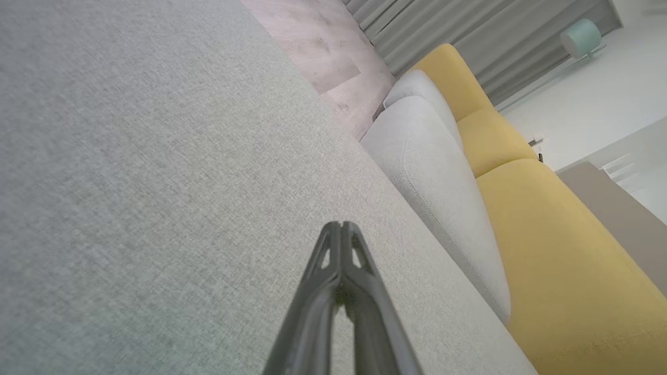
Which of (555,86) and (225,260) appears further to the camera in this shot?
(555,86)

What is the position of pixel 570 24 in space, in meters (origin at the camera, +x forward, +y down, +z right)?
(2.863, -1.655, 2.383)

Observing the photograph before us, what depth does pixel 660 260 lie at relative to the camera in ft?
3.046

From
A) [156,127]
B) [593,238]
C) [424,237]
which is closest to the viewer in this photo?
[156,127]

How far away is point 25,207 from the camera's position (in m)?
0.101

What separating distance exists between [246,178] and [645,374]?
966 millimetres

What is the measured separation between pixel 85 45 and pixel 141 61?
0.028 meters

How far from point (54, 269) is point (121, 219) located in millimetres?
30

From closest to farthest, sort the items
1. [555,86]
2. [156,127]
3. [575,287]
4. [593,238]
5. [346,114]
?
[156,127]
[575,287]
[593,238]
[346,114]
[555,86]

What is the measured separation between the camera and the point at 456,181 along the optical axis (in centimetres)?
85.2

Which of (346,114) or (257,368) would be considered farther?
(346,114)

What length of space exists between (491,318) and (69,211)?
51.9cm

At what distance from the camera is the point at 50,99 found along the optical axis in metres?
0.127

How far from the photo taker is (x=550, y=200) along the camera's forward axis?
3.615ft

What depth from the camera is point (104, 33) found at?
6.70 inches

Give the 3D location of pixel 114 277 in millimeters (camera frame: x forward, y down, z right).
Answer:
(109, 35, -85)

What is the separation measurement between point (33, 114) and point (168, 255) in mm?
80

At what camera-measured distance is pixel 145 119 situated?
157 mm

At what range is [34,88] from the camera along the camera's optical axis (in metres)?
0.124

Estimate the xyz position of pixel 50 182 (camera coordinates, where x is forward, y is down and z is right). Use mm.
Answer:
(110, -2, -110)

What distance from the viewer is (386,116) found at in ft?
4.179

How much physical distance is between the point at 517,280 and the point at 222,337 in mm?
1019

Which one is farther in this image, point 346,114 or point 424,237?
point 346,114
